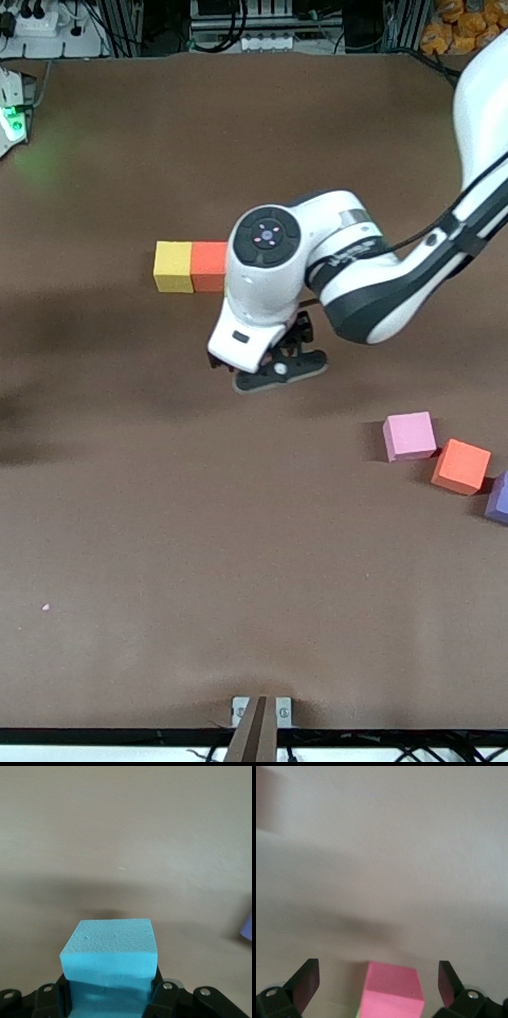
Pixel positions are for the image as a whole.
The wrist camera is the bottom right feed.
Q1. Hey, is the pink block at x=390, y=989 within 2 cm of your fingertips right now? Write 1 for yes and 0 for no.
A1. 0

